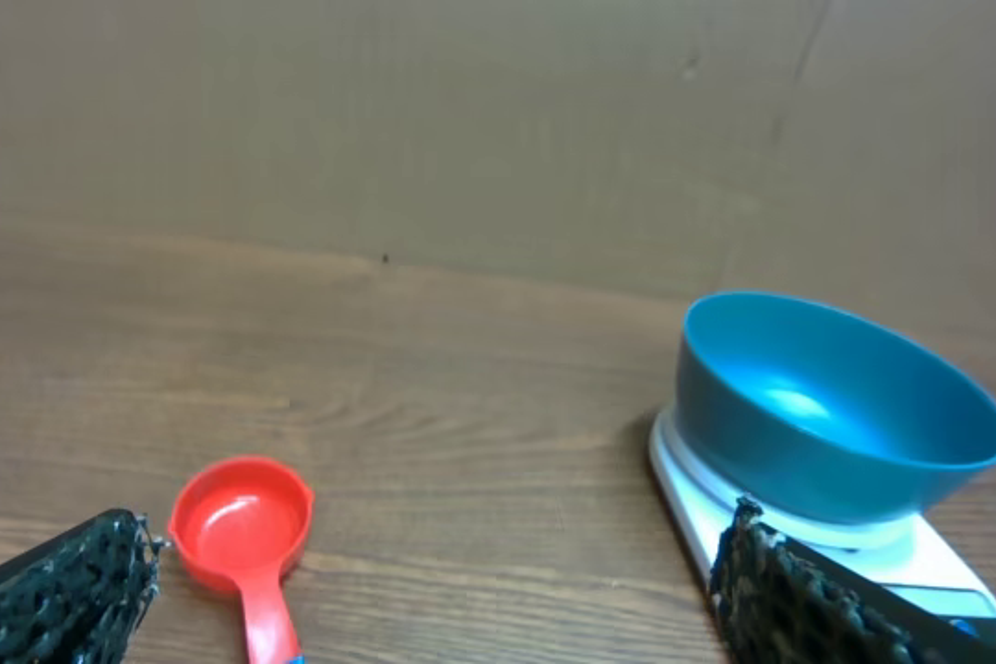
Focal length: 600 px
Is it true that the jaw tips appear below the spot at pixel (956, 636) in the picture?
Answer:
No.
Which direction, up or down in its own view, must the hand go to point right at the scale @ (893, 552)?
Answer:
Looks like down.
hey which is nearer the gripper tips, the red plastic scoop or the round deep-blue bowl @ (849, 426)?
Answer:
Pretty sure it's the red plastic scoop.
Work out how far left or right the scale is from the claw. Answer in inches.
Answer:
Around 9.9 in right.
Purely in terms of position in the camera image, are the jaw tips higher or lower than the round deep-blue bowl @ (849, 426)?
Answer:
In the camera image, the jaw tips appear lower than the round deep-blue bowl @ (849, 426).
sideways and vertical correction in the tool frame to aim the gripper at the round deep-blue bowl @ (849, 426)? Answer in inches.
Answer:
You'd move 10.6 in right and 6.0 in down.
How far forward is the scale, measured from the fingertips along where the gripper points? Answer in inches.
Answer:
Approx. 6.7 in.
